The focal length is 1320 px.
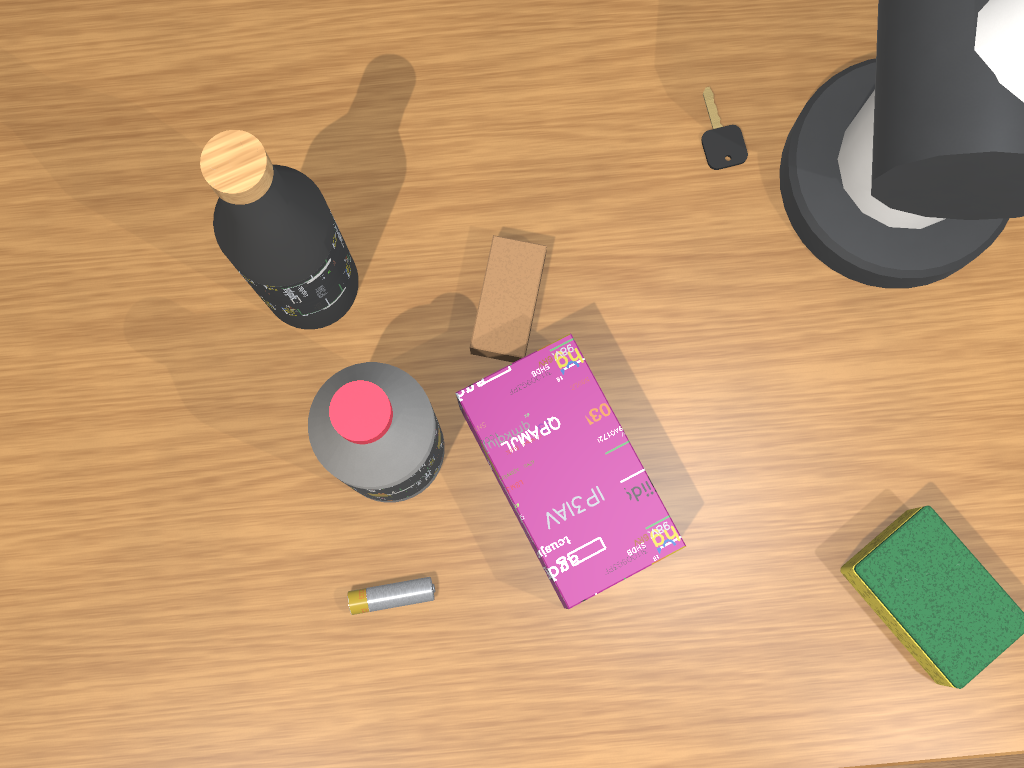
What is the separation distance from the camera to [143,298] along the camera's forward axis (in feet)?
2.692

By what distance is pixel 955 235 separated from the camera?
31.14 inches

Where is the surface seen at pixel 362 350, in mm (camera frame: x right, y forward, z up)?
(-92, 815, 21)

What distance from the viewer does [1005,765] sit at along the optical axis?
4.848 feet

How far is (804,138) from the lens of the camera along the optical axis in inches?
31.52

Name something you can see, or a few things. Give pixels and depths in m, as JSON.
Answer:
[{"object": "bottle", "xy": [376, 432], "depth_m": 0.642}, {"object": "box", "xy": [569, 471], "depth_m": 0.737}]

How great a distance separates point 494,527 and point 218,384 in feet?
0.628

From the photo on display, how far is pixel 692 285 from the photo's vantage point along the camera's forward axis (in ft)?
2.697

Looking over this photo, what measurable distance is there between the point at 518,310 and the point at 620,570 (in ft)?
0.562

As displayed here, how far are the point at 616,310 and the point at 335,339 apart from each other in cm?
17.5

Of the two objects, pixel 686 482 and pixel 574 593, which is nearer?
pixel 574 593

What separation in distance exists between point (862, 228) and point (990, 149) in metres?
0.185

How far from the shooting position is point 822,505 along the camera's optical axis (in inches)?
31.50

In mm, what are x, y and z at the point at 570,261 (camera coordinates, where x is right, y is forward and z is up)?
(37, 824, 77)

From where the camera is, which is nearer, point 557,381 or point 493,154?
point 557,381

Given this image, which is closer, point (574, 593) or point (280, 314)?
point (574, 593)

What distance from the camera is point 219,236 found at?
2.216ft

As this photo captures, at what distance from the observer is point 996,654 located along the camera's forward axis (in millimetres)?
747
